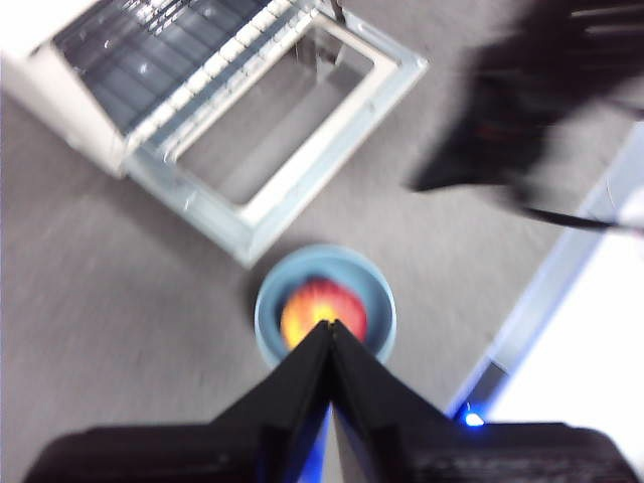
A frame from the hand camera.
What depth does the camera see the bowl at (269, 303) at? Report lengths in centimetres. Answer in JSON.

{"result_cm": 40.5}

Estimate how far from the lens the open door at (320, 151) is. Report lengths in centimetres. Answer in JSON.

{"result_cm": 44.7}

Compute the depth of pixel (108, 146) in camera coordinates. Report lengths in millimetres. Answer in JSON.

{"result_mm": 411}

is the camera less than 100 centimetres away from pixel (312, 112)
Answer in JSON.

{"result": true}

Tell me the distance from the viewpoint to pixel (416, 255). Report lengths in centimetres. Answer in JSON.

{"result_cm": 46.9}

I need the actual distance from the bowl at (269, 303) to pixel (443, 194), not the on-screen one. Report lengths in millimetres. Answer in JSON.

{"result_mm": 221}

